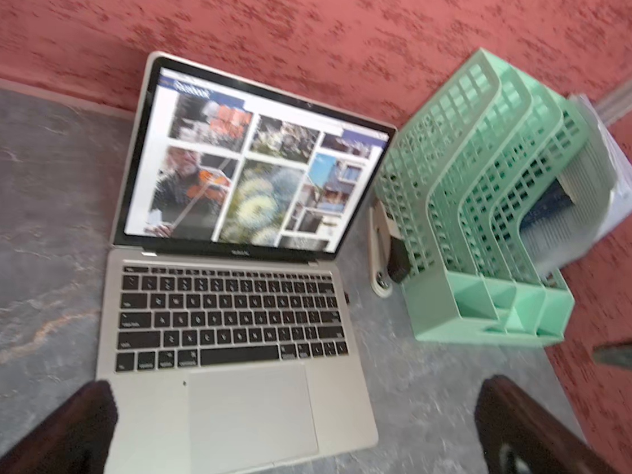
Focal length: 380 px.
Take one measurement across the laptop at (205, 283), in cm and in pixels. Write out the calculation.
Real size ~ 30.3 cm
Edges: (106, 278), (344, 291)
Size in the image = sqrt((344 - 106)**2 + (291 - 278)**2) = 238 px
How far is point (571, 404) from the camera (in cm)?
68.9
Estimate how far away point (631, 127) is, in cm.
69.2
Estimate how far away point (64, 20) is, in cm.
45.2
